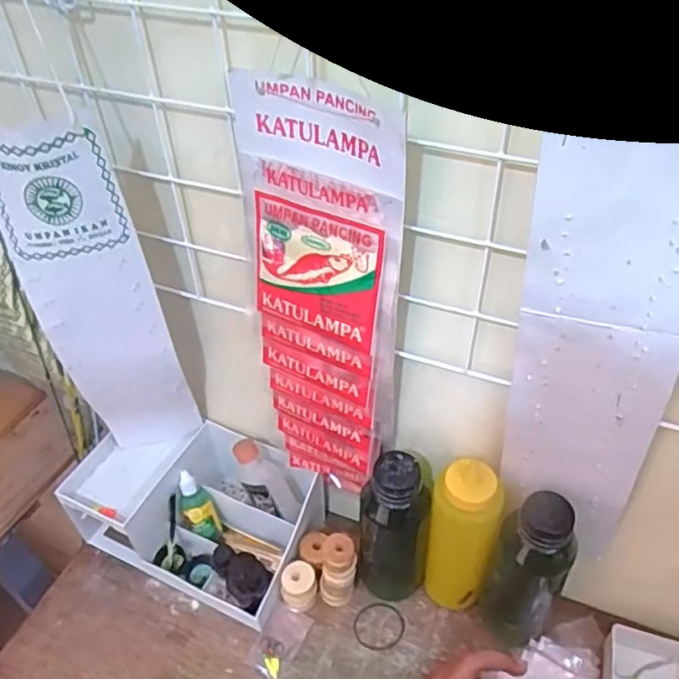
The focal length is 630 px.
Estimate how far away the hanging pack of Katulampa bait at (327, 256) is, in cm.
48.8
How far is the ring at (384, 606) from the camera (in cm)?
62.4
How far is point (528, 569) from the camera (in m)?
0.529
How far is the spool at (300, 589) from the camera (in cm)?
62.8
